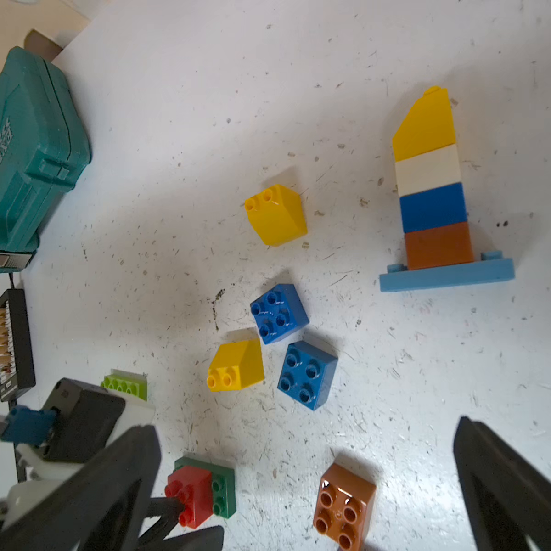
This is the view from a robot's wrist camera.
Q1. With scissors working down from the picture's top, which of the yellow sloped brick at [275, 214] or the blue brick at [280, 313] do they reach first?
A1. the yellow sloped brick

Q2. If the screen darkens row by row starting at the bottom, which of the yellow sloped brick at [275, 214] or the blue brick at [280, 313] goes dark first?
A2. the blue brick

